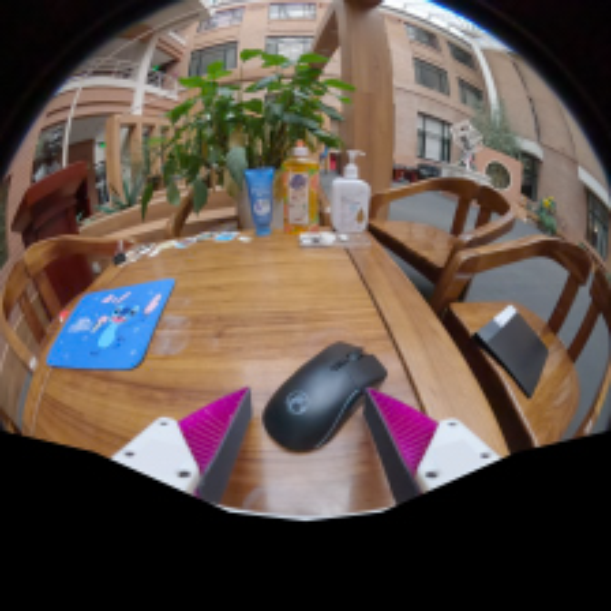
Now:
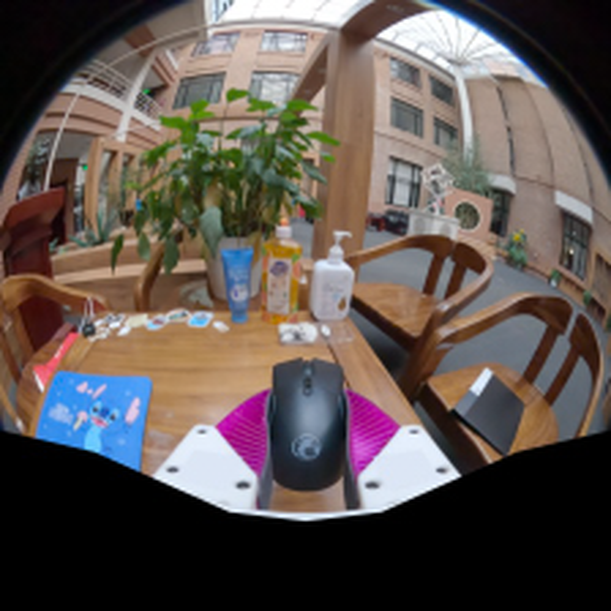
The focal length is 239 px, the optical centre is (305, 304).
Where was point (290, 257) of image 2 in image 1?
[308, 171]
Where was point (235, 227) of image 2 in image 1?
[261, 165]
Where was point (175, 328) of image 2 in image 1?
[202, 244]
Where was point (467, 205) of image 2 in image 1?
[498, 165]
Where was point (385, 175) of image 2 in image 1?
[415, 130]
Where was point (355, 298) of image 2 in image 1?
[382, 231]
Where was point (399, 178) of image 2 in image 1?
[429, 133]
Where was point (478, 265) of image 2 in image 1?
[502, 209]
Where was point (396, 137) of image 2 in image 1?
[422, 94]
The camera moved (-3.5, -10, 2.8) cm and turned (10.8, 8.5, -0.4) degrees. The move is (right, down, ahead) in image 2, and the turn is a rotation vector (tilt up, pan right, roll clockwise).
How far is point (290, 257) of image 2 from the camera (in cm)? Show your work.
Same point in image 1: (308, 171)
Lens distortion: too large to triangulate
Depth ≈ 46.4 cm
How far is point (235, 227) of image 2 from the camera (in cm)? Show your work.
Same point in image 1: (261, 165)
Lens distortion: too large to triangulate
Depth ≈ 85.2 cm
